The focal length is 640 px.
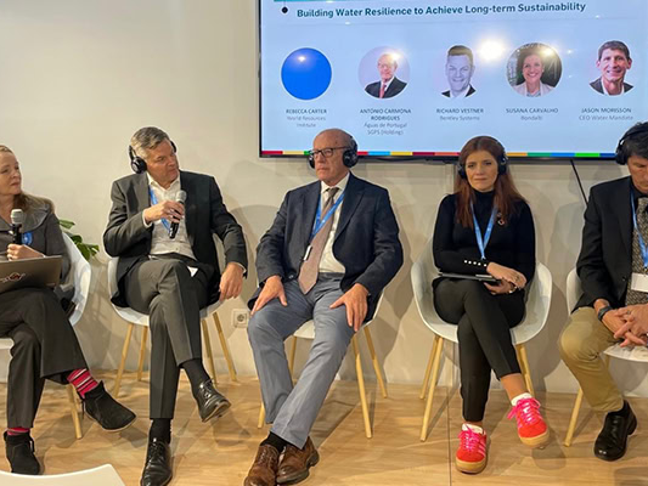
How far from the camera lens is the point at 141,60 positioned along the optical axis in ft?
11.4

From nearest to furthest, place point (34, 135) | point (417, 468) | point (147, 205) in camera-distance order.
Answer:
point (417, 468) < point (147, 205) < point (34, 135)

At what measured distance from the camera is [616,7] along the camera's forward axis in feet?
9.97

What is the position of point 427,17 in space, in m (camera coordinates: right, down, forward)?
(0.52, -1.14, 3.20)

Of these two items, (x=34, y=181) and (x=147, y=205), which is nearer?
(x=147, y=205)

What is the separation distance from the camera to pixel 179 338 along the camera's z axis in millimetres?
2589

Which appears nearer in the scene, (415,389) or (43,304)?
(43,304)

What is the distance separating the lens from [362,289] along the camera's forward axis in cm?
271

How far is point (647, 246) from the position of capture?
8.73 feet

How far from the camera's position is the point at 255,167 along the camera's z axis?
3.47 meters

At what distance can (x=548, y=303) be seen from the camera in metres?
2.76

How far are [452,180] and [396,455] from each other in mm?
1438

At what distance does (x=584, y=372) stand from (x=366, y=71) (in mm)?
1780

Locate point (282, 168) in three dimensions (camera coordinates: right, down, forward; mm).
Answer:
(-224, -405, 3442)

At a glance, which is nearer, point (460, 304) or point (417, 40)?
point (460, 304)

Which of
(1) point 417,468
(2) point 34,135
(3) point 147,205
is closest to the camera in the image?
(1) point 417,468

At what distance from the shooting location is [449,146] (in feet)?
10.7

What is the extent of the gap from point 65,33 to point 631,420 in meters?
3.44

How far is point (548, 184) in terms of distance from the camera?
324 cm

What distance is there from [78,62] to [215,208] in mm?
1207

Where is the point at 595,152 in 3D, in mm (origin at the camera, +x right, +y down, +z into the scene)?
(1337, -447, 3139)

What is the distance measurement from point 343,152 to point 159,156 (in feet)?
2.82

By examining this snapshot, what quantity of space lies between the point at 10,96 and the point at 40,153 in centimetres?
36
